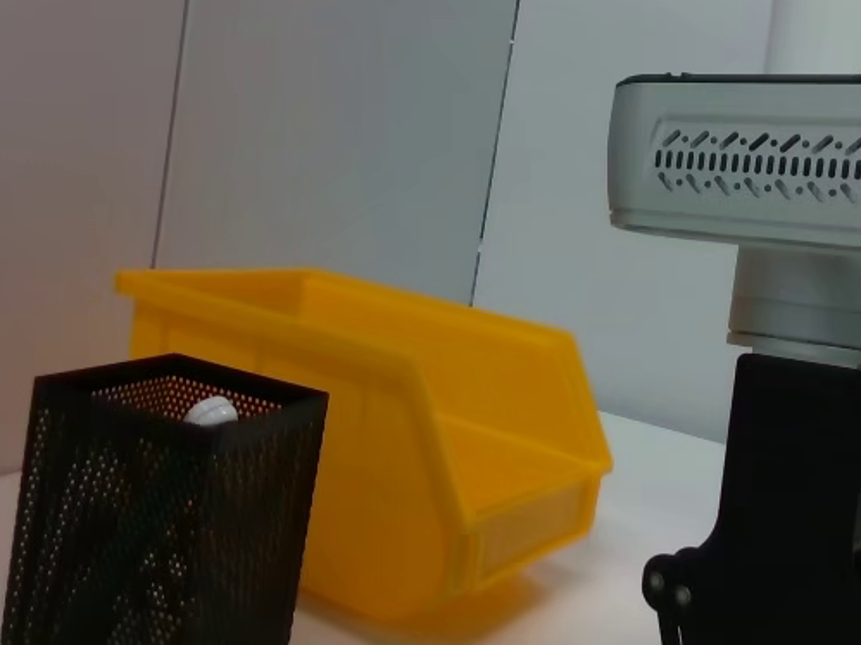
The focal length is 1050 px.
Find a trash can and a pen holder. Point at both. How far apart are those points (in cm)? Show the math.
Trash can: at (413, 421), depth ≈ 42.8 cm
Pen holder: at (161, 525), depth ≈ 33.2 cm
Difference in the image plane ≈ 7.0 cm
Depth difference = 42.8 − 33.2 = 9.6 cm
Distance = √(difference in the image plane² + depth difference²) = √(7.0² + 9.6²) = 11.9 cm
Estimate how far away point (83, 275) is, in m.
0.586
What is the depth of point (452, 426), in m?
0.567
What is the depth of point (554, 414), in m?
0.541
